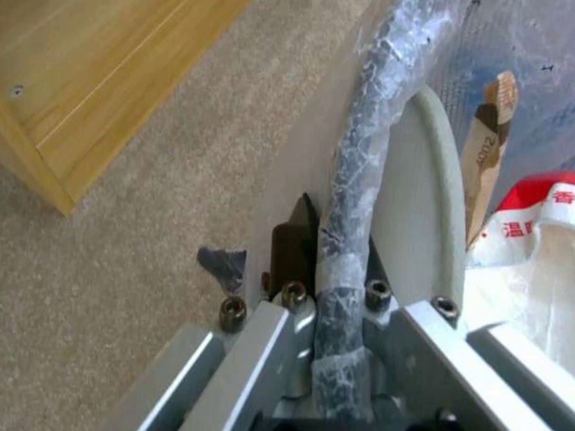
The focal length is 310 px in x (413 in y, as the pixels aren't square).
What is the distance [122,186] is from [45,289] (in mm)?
131

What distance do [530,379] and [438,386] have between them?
19 mm

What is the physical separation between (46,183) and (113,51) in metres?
0.15

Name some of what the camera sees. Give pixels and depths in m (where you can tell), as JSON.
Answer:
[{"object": "wooden stick", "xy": [489, 144], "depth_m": 0.137}, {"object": "white slipper", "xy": [419, 193]}, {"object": "red-white carton", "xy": [540, 207]}]

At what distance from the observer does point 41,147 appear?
343 mm

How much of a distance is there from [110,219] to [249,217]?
18.6 centimetres

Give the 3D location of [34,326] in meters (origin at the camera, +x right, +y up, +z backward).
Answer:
(-0.290, -0.095, -0.349)

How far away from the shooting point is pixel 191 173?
45.5 cm

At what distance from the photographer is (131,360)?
1.139 ft

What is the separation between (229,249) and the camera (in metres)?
0.41

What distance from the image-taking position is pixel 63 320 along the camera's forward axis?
1.164ft

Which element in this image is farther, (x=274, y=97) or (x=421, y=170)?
(x=274, y=97)

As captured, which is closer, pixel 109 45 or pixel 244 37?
pixel 109 45

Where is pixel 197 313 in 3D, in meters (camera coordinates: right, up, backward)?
(-0.110, -0.090, -0.377)

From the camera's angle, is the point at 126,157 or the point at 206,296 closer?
the point at 206,296

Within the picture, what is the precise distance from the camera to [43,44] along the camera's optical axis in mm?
393

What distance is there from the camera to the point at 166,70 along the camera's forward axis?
0.48m

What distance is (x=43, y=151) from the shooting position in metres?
0.35
